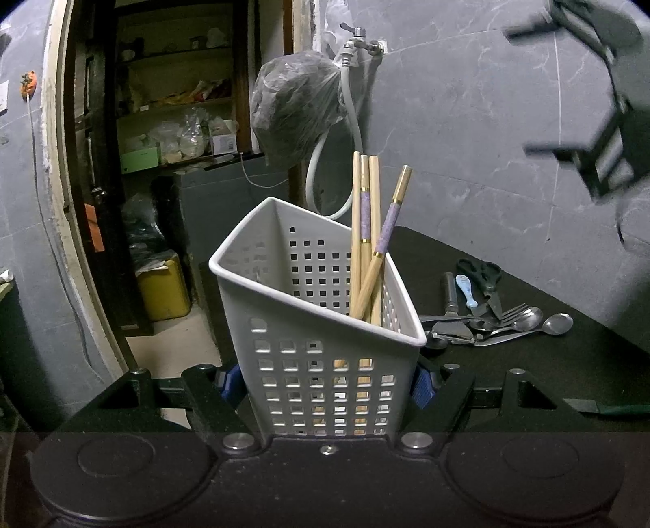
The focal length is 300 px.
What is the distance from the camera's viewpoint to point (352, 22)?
58.9cm

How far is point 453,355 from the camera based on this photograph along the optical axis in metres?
0.31

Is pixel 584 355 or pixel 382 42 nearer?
pixel 584 355

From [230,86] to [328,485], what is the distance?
7.099ft

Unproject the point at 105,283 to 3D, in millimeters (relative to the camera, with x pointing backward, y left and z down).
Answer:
(-1325, 1222, 6)

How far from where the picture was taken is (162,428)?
0.06 metres

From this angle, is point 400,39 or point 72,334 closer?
point 400,39

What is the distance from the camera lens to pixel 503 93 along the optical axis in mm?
385

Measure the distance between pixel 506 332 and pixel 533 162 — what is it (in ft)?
0.93

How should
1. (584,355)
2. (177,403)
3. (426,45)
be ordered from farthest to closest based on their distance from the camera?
(426,45) → (584,355) → (177,403)

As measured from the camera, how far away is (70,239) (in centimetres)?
59.2

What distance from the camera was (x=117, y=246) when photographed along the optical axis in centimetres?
129.6

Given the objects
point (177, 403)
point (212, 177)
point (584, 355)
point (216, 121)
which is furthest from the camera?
point (216, 121)

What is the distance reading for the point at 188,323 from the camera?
160.6cm

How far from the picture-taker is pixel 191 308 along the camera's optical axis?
67.43 inches

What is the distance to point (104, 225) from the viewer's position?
48.07 inches

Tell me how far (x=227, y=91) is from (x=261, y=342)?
2090 mm

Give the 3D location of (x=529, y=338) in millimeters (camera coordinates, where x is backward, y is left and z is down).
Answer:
(-323, -254, 71)

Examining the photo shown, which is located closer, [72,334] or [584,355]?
[584,355]

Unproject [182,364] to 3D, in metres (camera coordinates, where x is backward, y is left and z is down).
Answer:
(-1.306, 0.716, 0.397)

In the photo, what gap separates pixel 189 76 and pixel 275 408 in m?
2.15

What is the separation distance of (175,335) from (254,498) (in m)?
1.71

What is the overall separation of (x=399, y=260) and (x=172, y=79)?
1.95 metres
